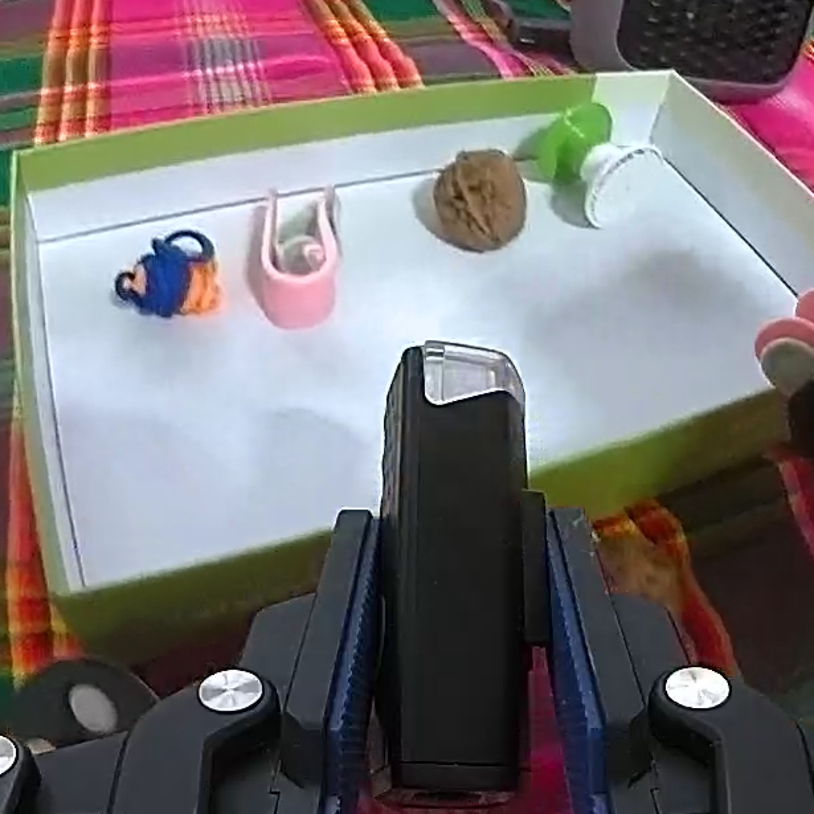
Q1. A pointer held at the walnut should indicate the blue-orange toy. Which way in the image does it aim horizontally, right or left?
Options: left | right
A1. left

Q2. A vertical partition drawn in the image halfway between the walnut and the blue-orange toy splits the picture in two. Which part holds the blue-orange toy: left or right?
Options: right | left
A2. left

